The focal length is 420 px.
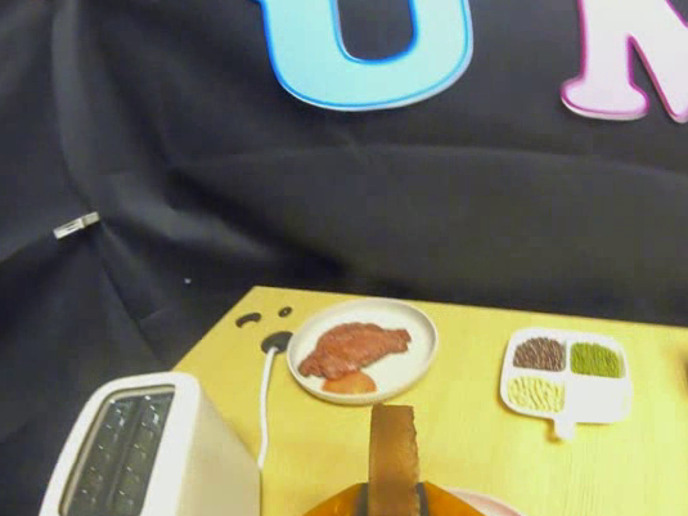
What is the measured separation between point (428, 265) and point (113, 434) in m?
0.521

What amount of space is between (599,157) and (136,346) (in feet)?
3.213

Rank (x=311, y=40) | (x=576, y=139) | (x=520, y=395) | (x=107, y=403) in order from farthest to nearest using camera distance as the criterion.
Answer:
(x=311, y=40), (x=576, y=139), (x=520, y=395), (x=107, y=403)

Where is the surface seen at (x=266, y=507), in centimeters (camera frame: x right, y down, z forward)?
(-8.7, 27.7, 34.4)

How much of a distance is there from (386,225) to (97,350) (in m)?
0.679

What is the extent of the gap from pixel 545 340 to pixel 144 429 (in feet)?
1.535

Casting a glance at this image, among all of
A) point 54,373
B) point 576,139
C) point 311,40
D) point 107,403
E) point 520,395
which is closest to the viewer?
point 107,403

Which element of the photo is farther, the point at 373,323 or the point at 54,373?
the point at 54,373

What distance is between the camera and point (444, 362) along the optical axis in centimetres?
51.1

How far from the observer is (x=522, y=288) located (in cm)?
60.5

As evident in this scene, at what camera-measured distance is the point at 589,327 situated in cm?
50.9

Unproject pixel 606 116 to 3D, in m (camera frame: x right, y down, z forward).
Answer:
(0.315, -0.222, 0.431)

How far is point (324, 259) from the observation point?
738 mm

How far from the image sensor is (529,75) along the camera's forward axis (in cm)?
44.8

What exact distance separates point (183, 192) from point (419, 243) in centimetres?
46.9

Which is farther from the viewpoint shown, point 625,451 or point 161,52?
point 161,52

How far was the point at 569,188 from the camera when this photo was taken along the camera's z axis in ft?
1.647

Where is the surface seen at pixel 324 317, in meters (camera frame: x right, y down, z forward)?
(-0.029, 0.099, 0.614)

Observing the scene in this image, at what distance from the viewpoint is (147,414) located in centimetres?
28.5

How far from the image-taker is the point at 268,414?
472 mm

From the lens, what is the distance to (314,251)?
2.423 feet

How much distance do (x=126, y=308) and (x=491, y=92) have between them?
0.861 m

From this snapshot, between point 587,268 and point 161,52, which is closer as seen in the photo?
point 587,268
